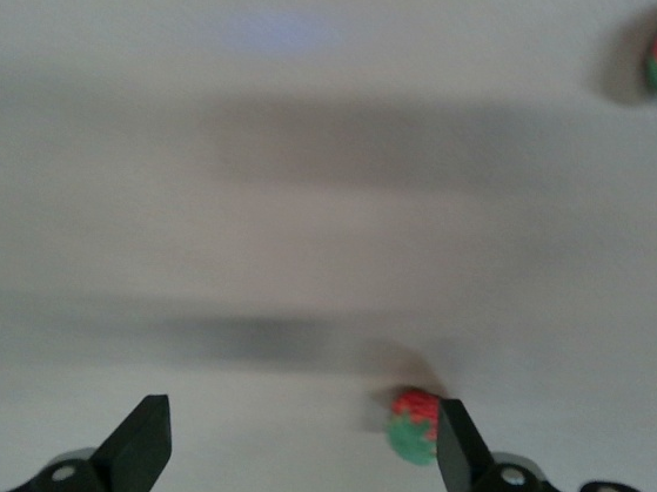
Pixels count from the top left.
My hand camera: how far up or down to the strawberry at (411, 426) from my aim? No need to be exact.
3cm down.
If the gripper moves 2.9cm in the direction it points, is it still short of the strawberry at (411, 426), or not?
Yes.
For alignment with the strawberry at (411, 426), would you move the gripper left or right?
Right.
